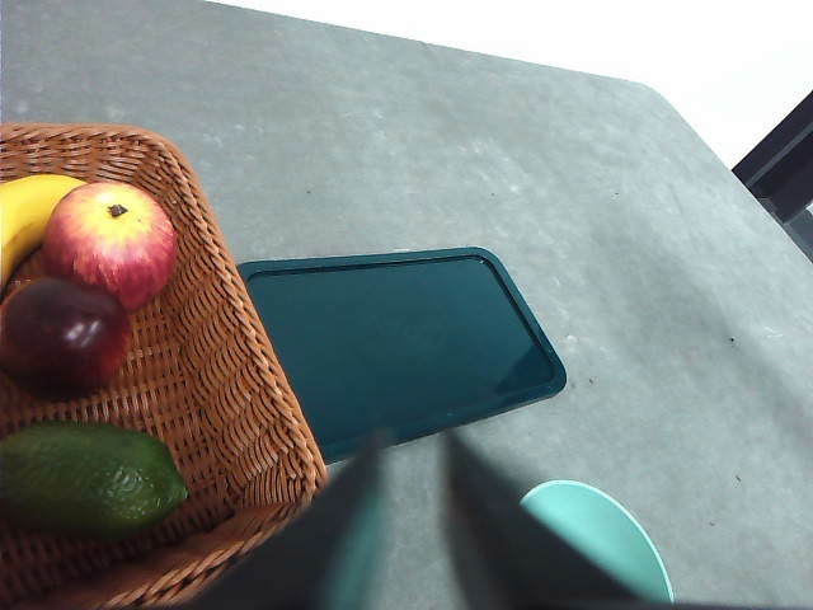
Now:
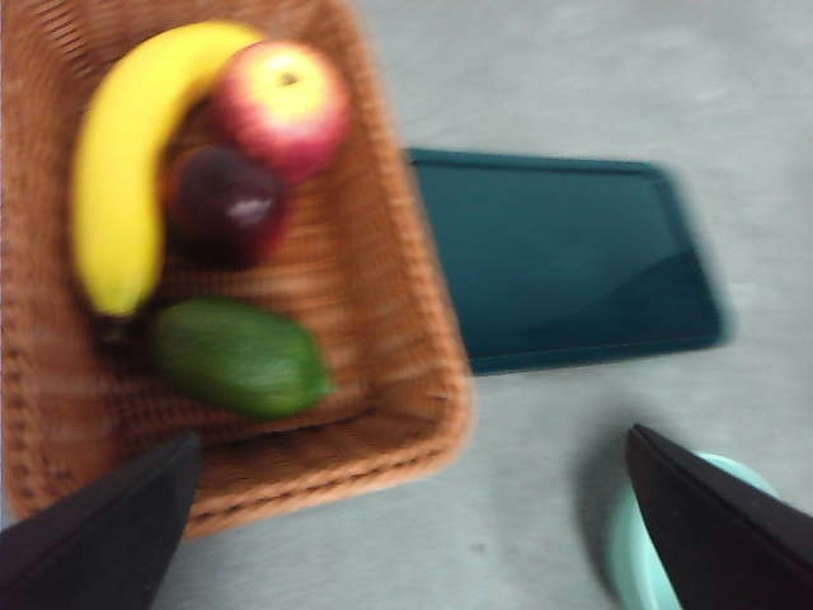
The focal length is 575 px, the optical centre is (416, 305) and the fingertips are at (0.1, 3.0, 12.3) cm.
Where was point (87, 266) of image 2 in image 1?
out of view
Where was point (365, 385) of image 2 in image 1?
[225, 487]
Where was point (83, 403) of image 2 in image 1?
out of view
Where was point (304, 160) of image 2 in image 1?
[140, 281]
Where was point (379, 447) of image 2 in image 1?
[236, 539]
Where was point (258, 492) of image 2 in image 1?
[105, 606]
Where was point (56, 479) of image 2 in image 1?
out of view
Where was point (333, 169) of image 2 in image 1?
[175, 289]
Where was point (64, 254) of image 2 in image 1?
out of view
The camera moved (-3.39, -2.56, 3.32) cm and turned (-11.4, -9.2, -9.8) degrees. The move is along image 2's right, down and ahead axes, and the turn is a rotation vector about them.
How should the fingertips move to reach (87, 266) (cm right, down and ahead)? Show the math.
Match in image 1: out of view, so can't triangulate
Depth by eye ≈ 26.2 cm
Right of the camera = (x - centre x) × depth / focal length = (87 - 416) × 26.2 / 575 = -15.0 cm
Down from the camera = (y - centre y) × depth / focal length = (266 - 305) × 26.2 / 575 = -1.8 cm
Offset = (right, down, depth) - fingertips = (-15.0, -1.8, 26.2) - (0.1, 3.0, 12.3) = (-15.1, -4.8, 13.9) cm
Between the fingers? no
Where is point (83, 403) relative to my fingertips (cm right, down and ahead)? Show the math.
Match in image 1: out of view, so can't triangulate
Depth by eye ≈ 25.6 cm
Right of the camera = (x - centre x) × depth / focal length = (83 - 416) × 25.6 / 575 = -14.8 cm
Down from the camera = (y - centre y) × depth / focal length = (403 - 305) × 25.6 / 575 = 4.4 cm
Offset = (right, down, depth) - fingertips = (-14.8, 4.4, 25.6) - (0.1, 3.0, 12.3) = (-14.9, 1.4, 13.3) cm
Between the fingers? no
